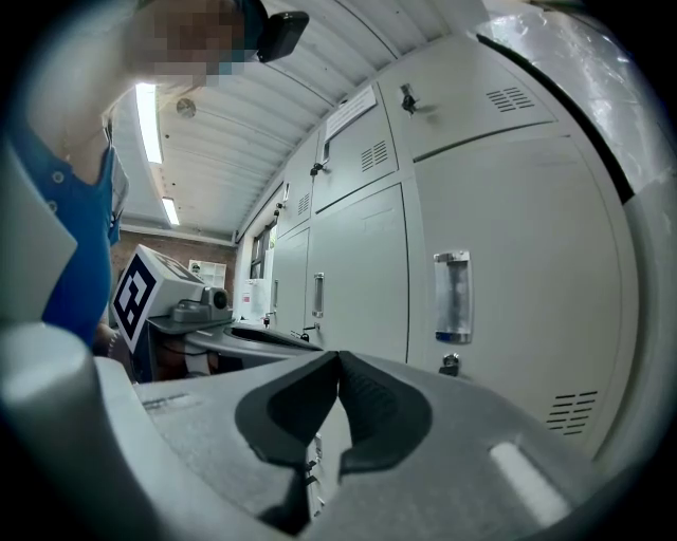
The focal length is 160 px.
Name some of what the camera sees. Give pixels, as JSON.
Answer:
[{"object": "glossy panel", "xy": [577, 74]}]

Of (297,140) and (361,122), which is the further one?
(297,140)

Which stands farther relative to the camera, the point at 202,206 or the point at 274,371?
the point at 202,206

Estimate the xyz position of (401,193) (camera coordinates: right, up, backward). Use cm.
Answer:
(10.8, 13.5, -25.6)

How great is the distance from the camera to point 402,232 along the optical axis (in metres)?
0.248

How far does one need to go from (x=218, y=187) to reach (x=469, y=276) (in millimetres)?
3469

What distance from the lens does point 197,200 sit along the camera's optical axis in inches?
97.40

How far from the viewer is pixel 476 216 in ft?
0.547

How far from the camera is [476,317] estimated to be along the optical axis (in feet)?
0.514

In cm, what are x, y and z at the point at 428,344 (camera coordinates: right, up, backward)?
(12.5, -10.4, -19.5)

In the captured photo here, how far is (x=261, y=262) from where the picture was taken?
3290mm

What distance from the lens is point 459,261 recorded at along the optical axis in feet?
0.592

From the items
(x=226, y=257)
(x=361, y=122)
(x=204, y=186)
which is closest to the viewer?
(x=361, y=122)

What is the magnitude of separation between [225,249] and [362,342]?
501.7 centimetres

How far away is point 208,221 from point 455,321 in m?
4.992

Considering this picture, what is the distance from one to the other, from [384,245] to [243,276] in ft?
13.990

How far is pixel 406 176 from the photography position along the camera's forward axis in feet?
0.818

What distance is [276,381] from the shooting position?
0.061m
